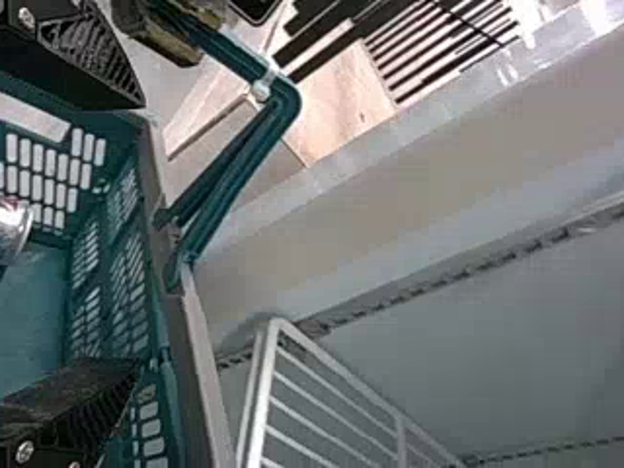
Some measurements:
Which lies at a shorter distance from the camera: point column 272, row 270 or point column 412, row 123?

point column 412, row 123

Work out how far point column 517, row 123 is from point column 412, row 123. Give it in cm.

approximately 4.7 cm

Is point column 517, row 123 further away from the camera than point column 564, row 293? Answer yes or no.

no

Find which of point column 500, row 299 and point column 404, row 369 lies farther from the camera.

point column 404, row 369

